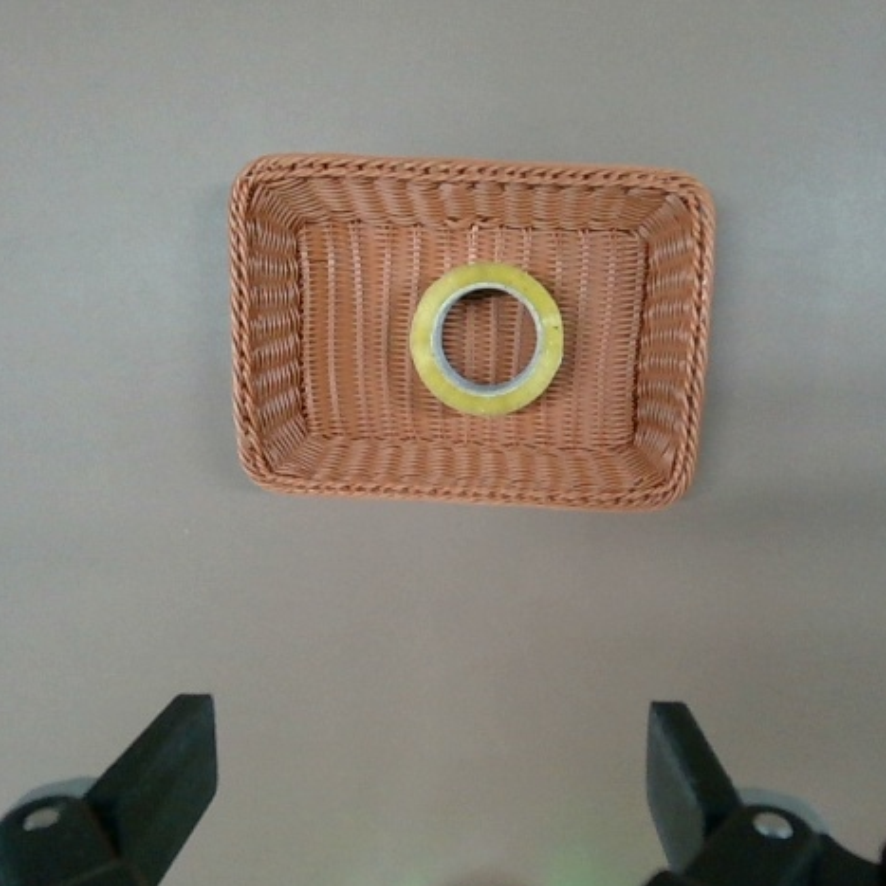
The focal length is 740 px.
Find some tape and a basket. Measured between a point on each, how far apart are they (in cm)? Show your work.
Tape: at (488, 399), depth: about 55.6 cm
Basket: at (342, 238), depth: about 58.2 cm
Offset in the image plane: about 17.4 cm
Depth offset = 58.2 - 55.6 = 2.6 cm
Distance = sqrt(offset in the image plane^2 + depth offset^2) = sqrt(17.4^2 + 2.6^2) = 17.6 cm
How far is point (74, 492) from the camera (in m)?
0.63
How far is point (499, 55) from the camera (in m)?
0.56
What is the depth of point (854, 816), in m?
0.67
